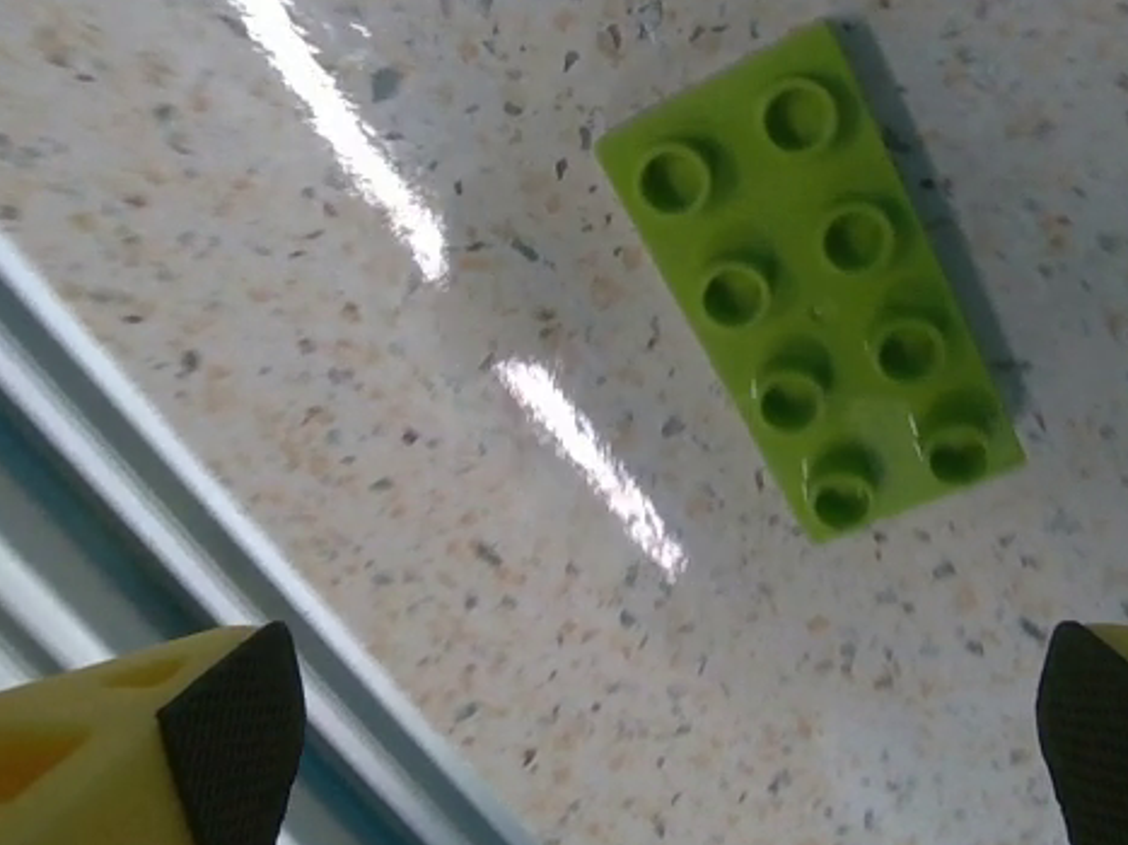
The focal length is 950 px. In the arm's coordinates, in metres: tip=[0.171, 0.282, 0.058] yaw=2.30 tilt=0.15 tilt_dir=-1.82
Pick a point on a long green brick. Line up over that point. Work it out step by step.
Long green brick: pixel (817, 312)
Where the gripper would land: (694, 446)
Offset right in the picture ≈ 0.016 m
Offset up in the picture ≈ 0.024 m
Picture right, in the arm's axes = (cos(yaw), sin(yaw)) = (cos(2.30), sin(2.30)) = (-0.666, 0.746)
Picture up, in the arm's axes = (-sin(yaw), cos(yaw)) = (-0.746, -0.666)
Move = offset right × picture right + offset up × picture up = 0.016 × (-0.666, 0.746) + 0.024 × (-0.746, -0.666) = (-0.029, -0.004) m
Target = tip + move = (0.171, 0.282) + (-0.029, -0.004) = (0.142, 0.278) m
Distance to move = √((-0.029)² + (-0.004)²) = 0.029 m
Lined up before the move (within 0.02 m)? 0.029 ≥ 0.02, so no
